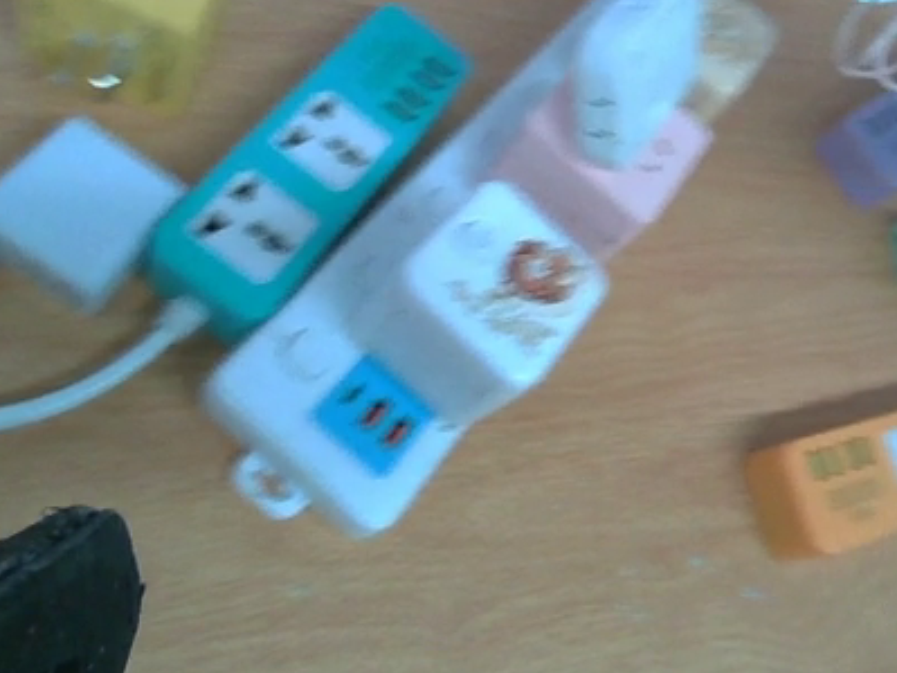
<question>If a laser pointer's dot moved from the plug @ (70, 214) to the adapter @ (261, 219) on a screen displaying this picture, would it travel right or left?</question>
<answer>Right.</answer>
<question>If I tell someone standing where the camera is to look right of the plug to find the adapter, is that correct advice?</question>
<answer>Yes.</answer>
